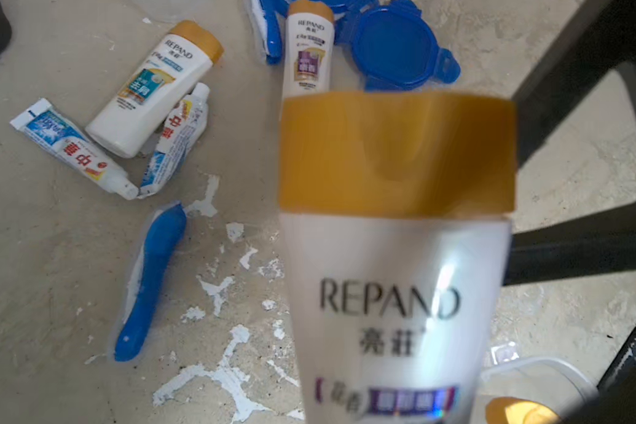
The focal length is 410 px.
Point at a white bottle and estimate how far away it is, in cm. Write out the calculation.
Position in the image: (188, 51)
Opposite edges: (105, 147), (206, 31)
Size in pixels = sqrt((206 - 105)^2 + (147 - 31)^2) = 154 px
Physical size ≈ 12.0 cm
Depth = focal length * physical size / size in pixels = 410 * 12.0 / 154 = 31.9 cm
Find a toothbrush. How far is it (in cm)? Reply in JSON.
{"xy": [168, 225], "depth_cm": 29.4}
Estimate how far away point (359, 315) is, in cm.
6.2
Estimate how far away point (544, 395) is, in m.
0.325
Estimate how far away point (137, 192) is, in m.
0.303
